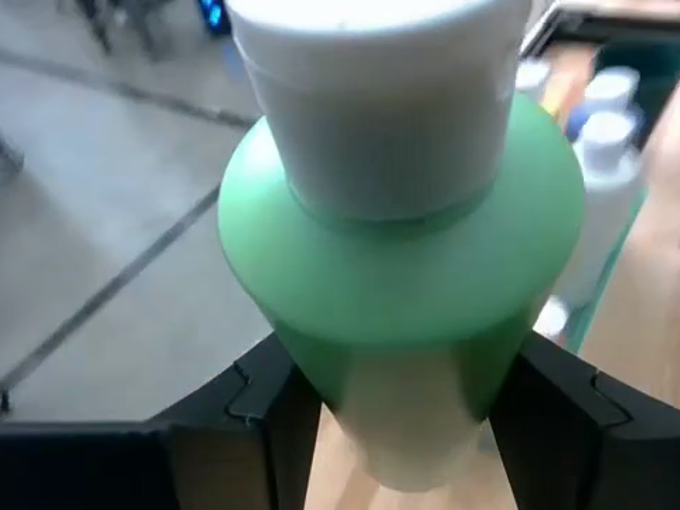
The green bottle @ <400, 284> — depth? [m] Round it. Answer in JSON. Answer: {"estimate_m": 0.05}
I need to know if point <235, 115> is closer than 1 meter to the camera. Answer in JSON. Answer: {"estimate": false}
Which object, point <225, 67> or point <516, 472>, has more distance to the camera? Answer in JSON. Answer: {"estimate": "point <225, 67>"}
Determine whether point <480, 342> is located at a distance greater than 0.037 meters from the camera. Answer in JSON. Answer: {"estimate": true}
